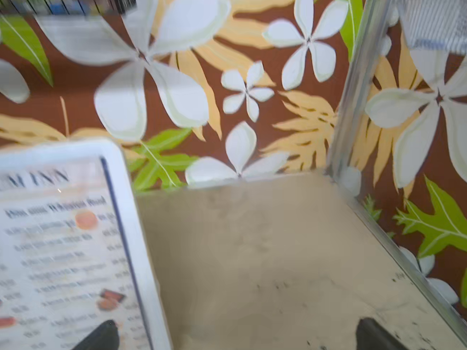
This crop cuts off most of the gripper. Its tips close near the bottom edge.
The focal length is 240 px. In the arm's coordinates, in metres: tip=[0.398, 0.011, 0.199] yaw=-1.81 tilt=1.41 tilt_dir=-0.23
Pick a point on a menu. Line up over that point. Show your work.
Menu: pixel (14, 272)
Spot straight below the gripper: below the picture
Error right in the picture ≈ -0.162 m
Error up in the picture ≈ 0.060 m
Picture right, in the arm's axes = (cos(yaw), sin(yaw)) = (cos(-1.81), sin(-1.81)) = (-0.237, -0.972)
Picture up, in the arm's axes = (-sin(yaw), cos(yaw)) = (0.972, -0.237)
Move = error right * picture right + error up * picture up = -0.162 * (-0.237, -0.972) + 0.060 * (0.972, -0.237) = (0.097, 0.143) m
Target = tip + move = (0.398, 0.011) + (0.097, 0.143) = (0.495, 0.154) m
Distance to move = sqrt(0.097^2 + 0.143^2) = 0.173 m
Lined up before moving (within 0.02 m)? 0.173 >= 0.02, so no
